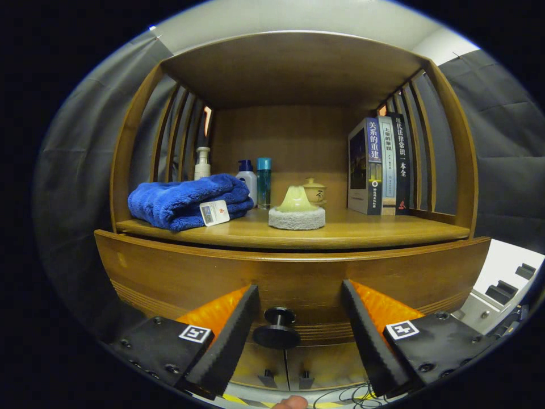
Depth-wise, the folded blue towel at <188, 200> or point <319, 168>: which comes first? folded blue towel at <188, 200>
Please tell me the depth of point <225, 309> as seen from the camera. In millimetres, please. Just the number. 105
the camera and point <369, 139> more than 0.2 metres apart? yes
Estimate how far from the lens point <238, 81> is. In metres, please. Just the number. 0.388
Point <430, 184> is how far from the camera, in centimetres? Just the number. 25.6
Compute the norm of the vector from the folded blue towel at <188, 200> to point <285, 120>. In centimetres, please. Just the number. 46.6
